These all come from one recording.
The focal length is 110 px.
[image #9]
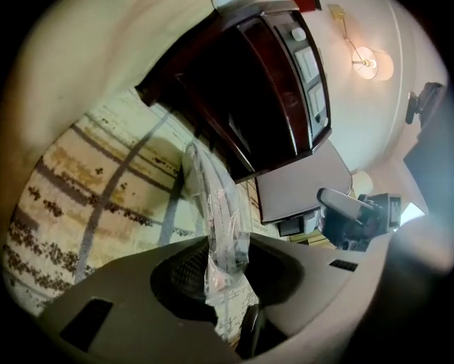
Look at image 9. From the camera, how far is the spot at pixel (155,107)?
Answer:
Maybe 251mm.
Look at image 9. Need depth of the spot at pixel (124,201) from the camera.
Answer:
Around 143mm.
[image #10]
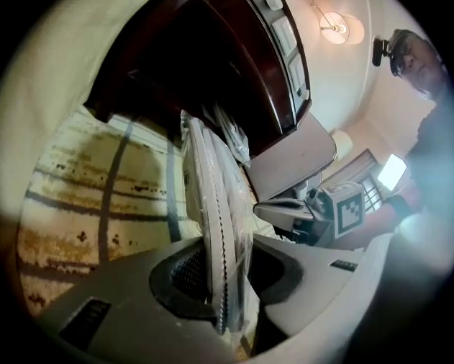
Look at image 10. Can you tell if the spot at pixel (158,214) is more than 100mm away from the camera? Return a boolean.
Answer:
True
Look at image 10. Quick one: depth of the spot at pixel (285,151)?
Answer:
That's 673mm.
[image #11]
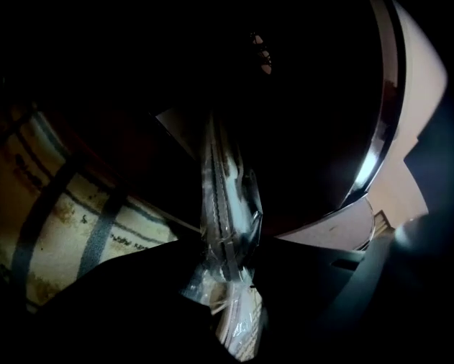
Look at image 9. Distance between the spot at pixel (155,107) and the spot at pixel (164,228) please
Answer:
Just about 332mm.
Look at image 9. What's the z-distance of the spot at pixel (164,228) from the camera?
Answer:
190mm.
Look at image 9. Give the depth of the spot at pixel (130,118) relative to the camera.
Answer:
179mm.
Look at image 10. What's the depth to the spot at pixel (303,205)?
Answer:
Approximately 184mm.
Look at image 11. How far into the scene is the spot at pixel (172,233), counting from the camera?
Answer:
Somewhere near 202mm.
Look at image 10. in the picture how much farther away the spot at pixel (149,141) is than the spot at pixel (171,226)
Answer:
The spot at pixel (149,141) is farther by 44mm.
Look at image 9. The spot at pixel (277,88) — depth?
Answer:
It's about 208mm away.
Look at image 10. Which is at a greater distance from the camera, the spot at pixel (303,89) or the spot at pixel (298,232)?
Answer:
The spot at pixel (303,89) is more distant.
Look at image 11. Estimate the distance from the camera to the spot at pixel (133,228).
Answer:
Close to 135mm.
